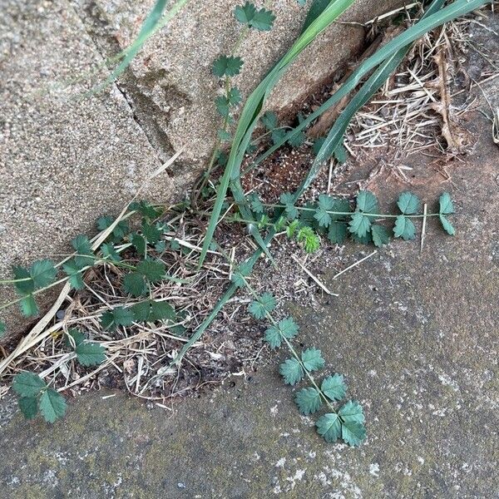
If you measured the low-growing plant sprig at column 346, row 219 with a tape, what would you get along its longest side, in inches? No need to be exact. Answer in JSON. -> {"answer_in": 4}
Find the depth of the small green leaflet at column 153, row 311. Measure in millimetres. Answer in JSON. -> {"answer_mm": 437}
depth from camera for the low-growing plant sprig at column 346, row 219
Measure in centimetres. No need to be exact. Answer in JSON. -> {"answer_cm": 47}
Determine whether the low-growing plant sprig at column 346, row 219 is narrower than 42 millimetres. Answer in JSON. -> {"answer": true}
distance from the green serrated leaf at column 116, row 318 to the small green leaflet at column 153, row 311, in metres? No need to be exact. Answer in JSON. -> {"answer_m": 0.02}
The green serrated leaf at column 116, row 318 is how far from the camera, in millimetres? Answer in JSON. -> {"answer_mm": 442}
